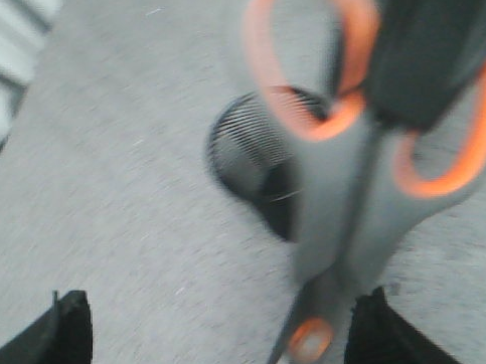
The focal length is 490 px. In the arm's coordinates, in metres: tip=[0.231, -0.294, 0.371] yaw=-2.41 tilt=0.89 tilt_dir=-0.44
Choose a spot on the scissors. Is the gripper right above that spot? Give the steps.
Scissors: pixel (342, 218)
Where the gripper would land: (288, 356)
Gap right in the picture: about 0.026 m
Gap up in the picture: about 0.035 m
Picture right, in the arm's axes = (cos(yaw), sin(yaw)) = (cos(-2.41), sin(-2.41)) = (-0.744, -0.668)
Picture up, in the arm's axes = (-sin(yaw), cos(yaw)) = (0.668, -0.744)
Move = gap right * picture right + gap up * picture up = 0.026 * (-0.744, -0.668) + 0.035 * (0.668, -0.744) = (0.004, -0.043) m
Target = tip + move = (0.231, -0.294) + (0.004, -0.043) = (0.235, -0.337) m
Distance to move = sqrt(0.004^2 + (-0.043)^2) = 0.043 m
Lined up (within 0.02 m)? 0.043 >= 0.02, so no
